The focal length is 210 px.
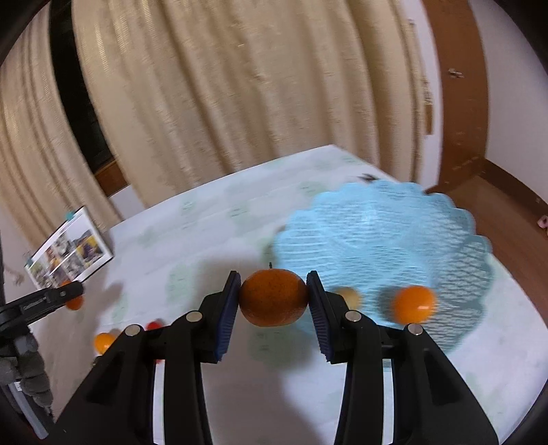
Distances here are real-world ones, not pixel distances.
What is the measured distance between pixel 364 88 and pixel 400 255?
65.6 centimetres

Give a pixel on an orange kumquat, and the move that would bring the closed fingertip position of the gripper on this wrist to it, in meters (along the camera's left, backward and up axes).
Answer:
(413, 304), offset (-0.117, -0.008, -0.030)

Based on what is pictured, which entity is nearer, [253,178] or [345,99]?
[253,178]

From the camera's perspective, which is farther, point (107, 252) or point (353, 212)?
point (107, 252)

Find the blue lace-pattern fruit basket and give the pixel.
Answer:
(394, 246)

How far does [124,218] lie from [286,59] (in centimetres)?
87.5

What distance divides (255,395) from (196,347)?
0.439ft

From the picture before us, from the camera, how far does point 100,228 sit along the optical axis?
59.7 centimetres

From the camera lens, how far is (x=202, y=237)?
344mm

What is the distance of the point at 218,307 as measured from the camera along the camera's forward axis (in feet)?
0.273

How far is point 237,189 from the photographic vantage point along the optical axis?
17.28 inches

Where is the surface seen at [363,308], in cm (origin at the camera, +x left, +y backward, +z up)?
(-8.7, -17.8, -8.0)

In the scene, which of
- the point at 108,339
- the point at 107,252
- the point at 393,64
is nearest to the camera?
the point at 108,339

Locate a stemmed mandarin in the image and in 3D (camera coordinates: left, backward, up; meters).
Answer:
(273,297), at (-0.001, -0.103, -0.037)

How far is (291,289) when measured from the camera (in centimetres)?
10.8

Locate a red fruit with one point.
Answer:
(155,323)

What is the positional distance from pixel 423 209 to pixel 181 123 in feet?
2.227

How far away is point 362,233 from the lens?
0.797 feet

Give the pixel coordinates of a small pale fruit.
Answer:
(349,296)

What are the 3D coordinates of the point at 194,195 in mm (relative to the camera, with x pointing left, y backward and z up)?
(180, -460, 66)

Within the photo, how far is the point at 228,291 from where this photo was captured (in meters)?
0.097

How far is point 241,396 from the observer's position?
0.463 ft
